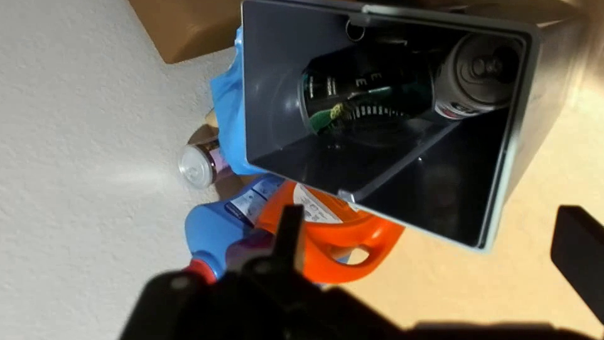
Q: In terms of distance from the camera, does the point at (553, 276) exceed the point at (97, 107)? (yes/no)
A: no
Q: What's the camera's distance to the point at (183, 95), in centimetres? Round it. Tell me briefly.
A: 92 centimetres.
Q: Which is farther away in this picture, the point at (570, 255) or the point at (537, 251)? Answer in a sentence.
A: The more distant is the point at (537, 251).
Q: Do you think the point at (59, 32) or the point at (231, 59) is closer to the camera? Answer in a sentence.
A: I'd say the point at (59, 32).
